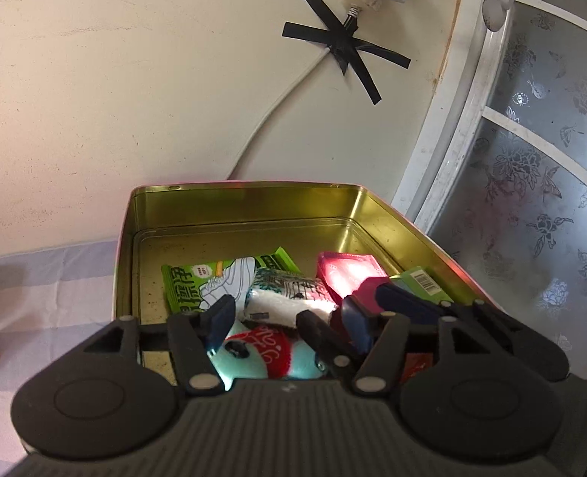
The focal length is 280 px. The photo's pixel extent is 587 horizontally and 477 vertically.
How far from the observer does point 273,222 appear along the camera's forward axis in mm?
353

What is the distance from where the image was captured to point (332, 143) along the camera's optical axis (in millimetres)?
382

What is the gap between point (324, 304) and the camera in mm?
169

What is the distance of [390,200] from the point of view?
55.6 cm

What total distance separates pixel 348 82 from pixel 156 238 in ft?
1.016

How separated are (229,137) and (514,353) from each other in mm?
318

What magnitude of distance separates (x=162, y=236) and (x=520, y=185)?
558mm

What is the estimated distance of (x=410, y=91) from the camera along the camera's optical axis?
39.6 cm

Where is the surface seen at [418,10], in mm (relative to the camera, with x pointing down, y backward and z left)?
(-352, -295, -197)

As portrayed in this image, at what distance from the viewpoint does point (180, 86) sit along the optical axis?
232 millimetres

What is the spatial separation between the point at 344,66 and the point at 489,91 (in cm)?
30.6

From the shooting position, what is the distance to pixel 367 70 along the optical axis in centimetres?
32.8

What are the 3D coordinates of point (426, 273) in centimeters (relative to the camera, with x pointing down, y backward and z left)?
(3.9, -28.5, -14.6)

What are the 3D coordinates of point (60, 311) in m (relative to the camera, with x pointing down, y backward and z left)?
(0.065, -0.179, 0.205)

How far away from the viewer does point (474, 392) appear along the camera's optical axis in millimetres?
51

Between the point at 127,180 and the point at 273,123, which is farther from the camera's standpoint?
the point at 273,123

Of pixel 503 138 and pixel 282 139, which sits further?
pixel 503 138

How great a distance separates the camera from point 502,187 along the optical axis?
1.316ft

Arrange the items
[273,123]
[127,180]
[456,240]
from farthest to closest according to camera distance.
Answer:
[456,240] > [273,123] > [127,180]

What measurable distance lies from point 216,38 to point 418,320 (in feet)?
0.964

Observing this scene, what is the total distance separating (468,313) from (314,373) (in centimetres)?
9.7

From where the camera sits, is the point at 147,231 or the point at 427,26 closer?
the point at 147,231

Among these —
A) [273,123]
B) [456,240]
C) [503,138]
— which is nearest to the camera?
[273,123]
